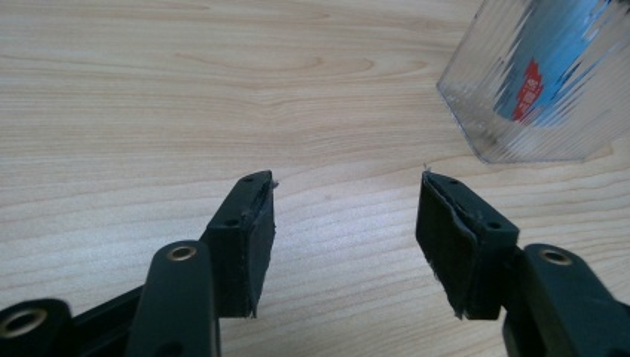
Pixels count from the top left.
Relative to the camera, the surface at (x=431, y=232) sits at a depth of 92 millimeters.
Checking the surface at (x=342, y=302) against the surface at (x=505, y=79), the one with less depth is the surface at (x=342, y=302).
From where the picture was taken, the surface at (x=327, y=290) is about 142 millimeters away.
Of the surface at (x=501, y=287) and the surface at (x=186, y=219), the one sitting further away is the surface at (x=186, y=219).
Judging by eye, the surface at (x=314, y=220) is 160 millimeters from the camera.
The straight-line distance between the surface at (x=314, y=220) and the surface at (x=505, y=79) is 141 millimeters.
